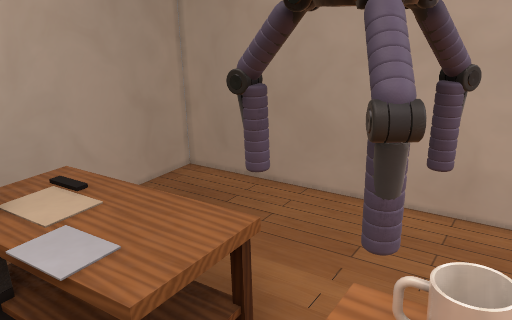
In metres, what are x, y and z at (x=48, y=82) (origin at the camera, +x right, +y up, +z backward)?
(-1.118, 0.417, -2.356)

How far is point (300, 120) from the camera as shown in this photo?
9.060 feet

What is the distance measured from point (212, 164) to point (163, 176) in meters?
0.376

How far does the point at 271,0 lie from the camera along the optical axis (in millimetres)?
2642

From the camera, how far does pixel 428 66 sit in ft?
7.385

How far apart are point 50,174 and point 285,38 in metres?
1.868

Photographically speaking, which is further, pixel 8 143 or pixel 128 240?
pixel 8 143

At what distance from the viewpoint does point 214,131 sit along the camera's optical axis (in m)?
3.188

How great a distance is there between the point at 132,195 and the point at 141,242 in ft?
1.236

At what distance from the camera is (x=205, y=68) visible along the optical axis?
307.2 cm

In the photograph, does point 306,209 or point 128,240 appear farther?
point 306,209

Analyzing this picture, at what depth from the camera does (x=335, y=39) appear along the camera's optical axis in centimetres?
248.7

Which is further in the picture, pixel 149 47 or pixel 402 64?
pixel 149 47

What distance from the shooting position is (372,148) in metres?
0.146

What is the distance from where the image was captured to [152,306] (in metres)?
1.046

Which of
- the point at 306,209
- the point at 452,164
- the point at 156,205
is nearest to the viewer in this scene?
the point at 452,164

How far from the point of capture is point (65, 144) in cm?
249.7

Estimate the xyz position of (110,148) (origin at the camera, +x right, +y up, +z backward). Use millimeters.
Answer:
(-919, 73, -2763)

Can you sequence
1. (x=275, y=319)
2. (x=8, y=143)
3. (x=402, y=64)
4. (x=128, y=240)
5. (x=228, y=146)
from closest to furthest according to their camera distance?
1. (x=402, y=64)
2. (x=128, y=240)
3. (x=275, y=319)
4. (x=8, y=143)
5. (x=228, y=146)

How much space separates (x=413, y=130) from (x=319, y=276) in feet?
6.087

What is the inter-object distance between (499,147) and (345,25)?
3.353 ft

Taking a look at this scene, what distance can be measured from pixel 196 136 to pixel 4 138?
4.495ft

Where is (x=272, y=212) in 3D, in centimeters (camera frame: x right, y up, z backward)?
(9.5, -30.4, -252.9)
